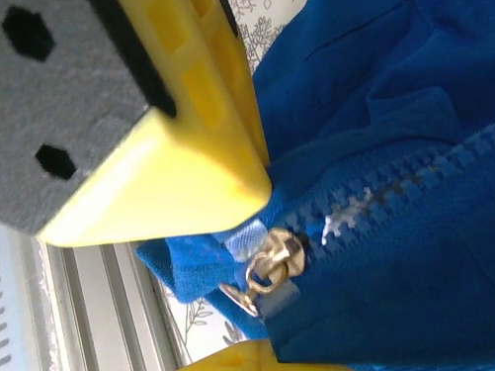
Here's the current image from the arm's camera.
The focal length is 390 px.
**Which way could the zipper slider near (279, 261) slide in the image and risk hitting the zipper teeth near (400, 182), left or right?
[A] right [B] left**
[A]

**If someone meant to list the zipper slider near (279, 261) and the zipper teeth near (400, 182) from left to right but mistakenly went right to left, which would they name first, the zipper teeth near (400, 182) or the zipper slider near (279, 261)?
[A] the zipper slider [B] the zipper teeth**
[B]

